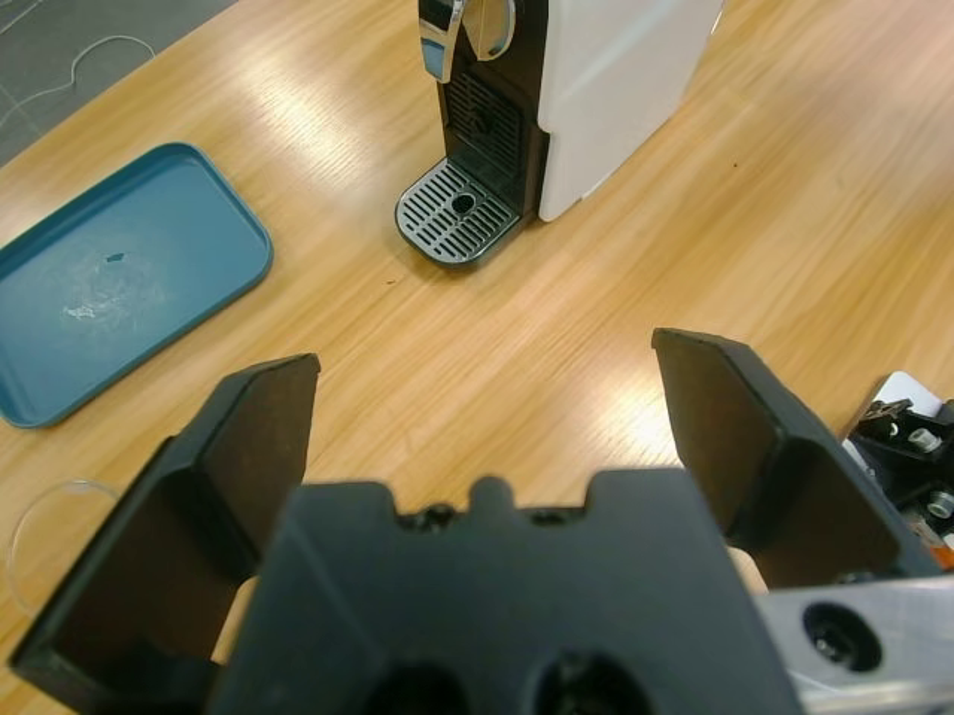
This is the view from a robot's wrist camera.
gripper opening for the grate at (x=449, y=215) = 82 millimetres.
